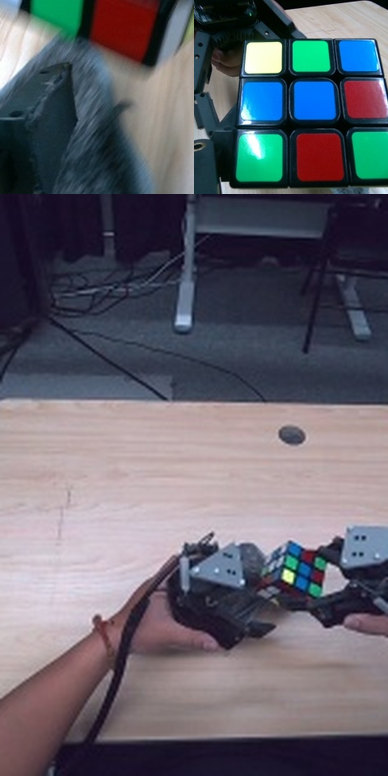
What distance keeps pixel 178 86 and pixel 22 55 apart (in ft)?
0.391

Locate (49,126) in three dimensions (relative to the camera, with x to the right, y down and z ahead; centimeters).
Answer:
(-1.2, 0.8, 8.5)

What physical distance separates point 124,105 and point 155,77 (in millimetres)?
33

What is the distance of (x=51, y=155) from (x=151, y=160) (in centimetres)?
10.1

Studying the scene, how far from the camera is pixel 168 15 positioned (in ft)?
0.200

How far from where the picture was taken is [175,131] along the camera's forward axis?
184mm

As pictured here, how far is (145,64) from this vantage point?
0.068 metres

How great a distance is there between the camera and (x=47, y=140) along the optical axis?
0.272 feet

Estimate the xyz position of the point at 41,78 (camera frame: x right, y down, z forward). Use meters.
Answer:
(-0.016, -0.006, 0.095)

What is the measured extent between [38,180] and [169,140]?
11.9cm

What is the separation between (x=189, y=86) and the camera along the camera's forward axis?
0.668ft

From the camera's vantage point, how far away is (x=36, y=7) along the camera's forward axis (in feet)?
0.250

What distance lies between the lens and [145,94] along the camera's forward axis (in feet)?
0.665

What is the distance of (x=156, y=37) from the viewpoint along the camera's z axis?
0.209 ft

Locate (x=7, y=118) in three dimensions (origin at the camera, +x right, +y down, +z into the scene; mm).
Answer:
(-21, 5, 74)

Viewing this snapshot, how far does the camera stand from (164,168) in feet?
0.558
